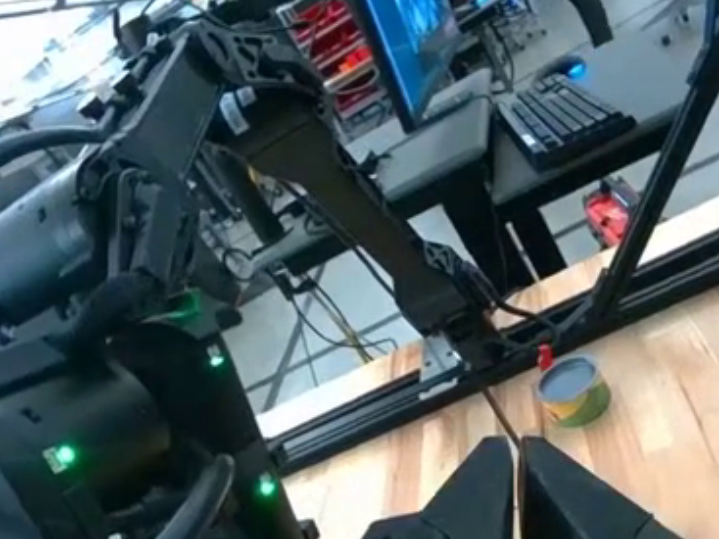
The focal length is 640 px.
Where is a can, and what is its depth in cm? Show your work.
Location: (575, 394)
Endpoints: (545, 406), (600, 376)
Size in the image = sqrt((600 - 545)^2 + (406 - 376)^2) = 63 px
True size ≈ 5.8 cm
Distance from the camera = focal length * true size / size in the image = 640 * 5.8 / 63 = 58.9 cm
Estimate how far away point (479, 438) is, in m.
0.659
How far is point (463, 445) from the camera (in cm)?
66.1
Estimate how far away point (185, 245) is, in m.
0.249
